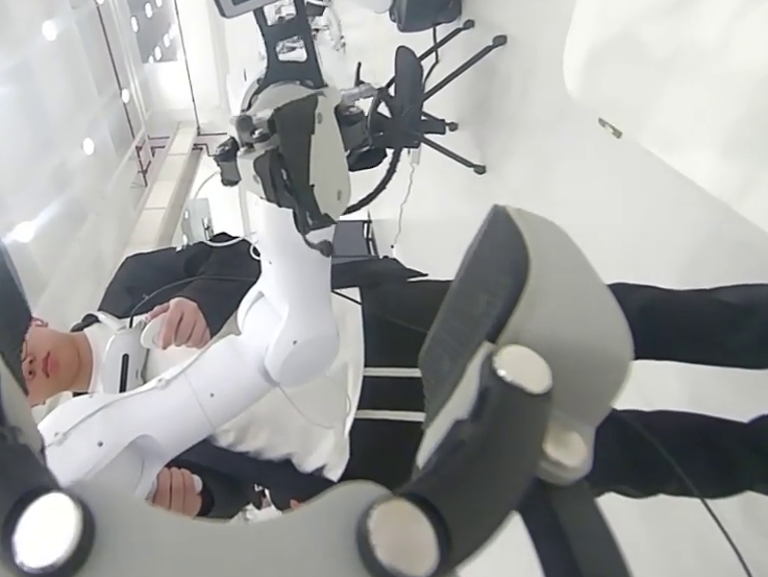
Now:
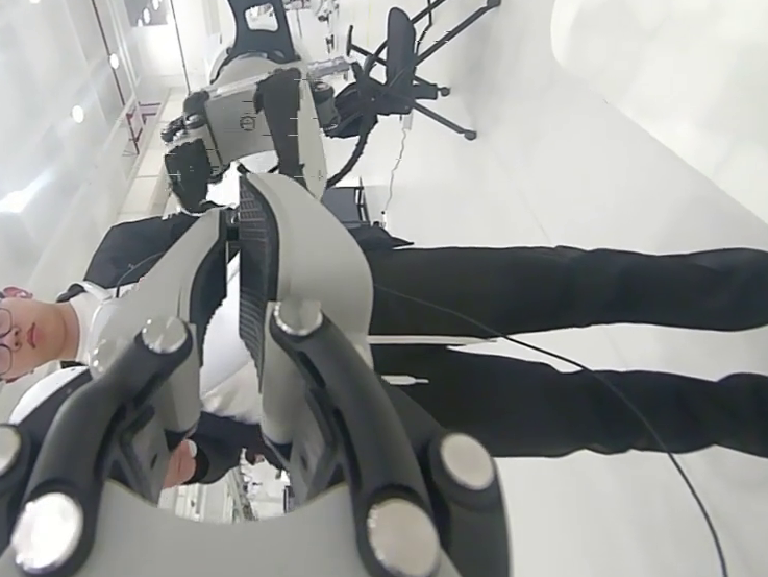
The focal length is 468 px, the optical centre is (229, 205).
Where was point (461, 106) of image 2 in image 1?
[469, 141]
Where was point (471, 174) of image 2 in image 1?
[481, 208]
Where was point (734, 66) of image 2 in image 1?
[748, 96]
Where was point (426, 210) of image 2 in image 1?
[438, 242]
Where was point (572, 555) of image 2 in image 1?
out of view
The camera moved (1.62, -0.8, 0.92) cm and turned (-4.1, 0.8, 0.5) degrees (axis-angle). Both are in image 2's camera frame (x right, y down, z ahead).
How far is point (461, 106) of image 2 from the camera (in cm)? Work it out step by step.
Same point in image 1: (469, 141)
Lens distortion: small
Corrected for the turn = (469, 141) rotated by (4.1, -0.8, -0.5) degrees = (463, 105)
Shift in x = 463 − 461 = 2 px, too small to triangulate
Depth by eye ≈ 256.2 cm
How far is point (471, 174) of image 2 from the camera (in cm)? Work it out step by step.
Same point in image 1: (481, 208)
Lens distortion: small
Corrected for the turn = (481, 208) rotated by (4.1, -0.8, -0.5) degrees = (473, 172)
Shift in x = 473 − 471 = 2 px, too small to triangulate
Depth by eye ≈ 245.3 cm
